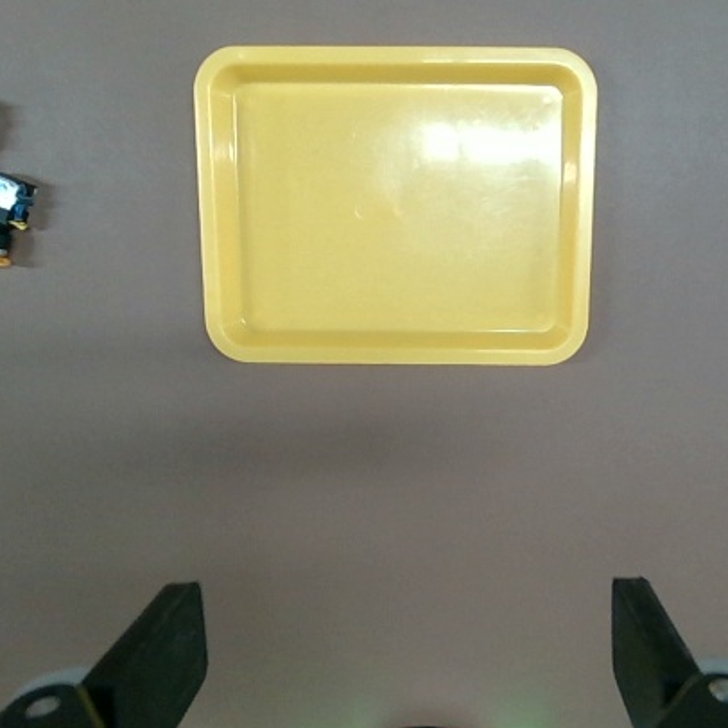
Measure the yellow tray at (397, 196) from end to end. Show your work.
Actual size ≈ 33.0 cm
Edges: (201, 205), (590, 205)
Size in pixels = 590 - 201 = 389 px
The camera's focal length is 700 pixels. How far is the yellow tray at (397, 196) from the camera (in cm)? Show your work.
Distance = focal length × actual size / size in pixels = 700 × 33.0 / 389 = 59.4 cm
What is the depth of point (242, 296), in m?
0.63
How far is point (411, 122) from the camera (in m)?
0.60
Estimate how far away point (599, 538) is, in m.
0.66
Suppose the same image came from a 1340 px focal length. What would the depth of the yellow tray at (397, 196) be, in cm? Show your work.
Distance = focal length × actual size / size in pixels = 1340 × 33.0 / 389 = 113.7 cm
